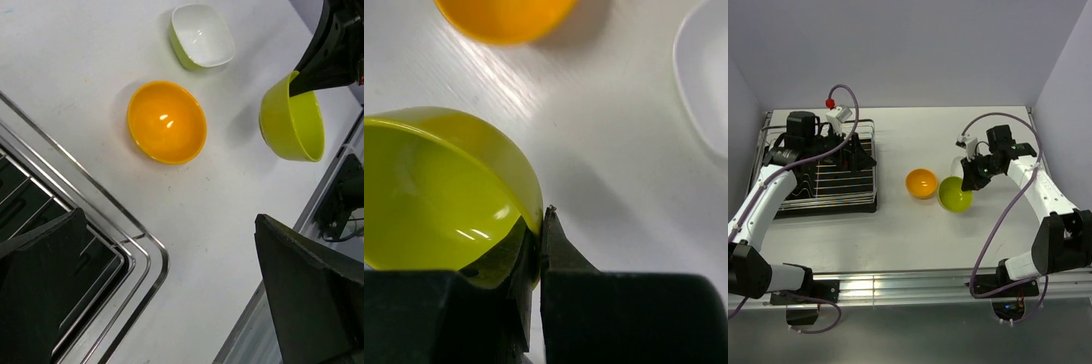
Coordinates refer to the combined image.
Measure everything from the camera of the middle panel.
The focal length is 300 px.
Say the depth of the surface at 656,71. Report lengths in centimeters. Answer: 21.9
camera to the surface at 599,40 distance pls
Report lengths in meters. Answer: 0.224
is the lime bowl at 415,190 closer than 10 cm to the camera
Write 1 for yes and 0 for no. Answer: 0
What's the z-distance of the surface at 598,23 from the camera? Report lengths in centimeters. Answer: 22.1
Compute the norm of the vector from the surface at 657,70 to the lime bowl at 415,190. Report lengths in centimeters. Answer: 18.7
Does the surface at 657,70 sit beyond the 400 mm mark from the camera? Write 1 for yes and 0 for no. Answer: 0
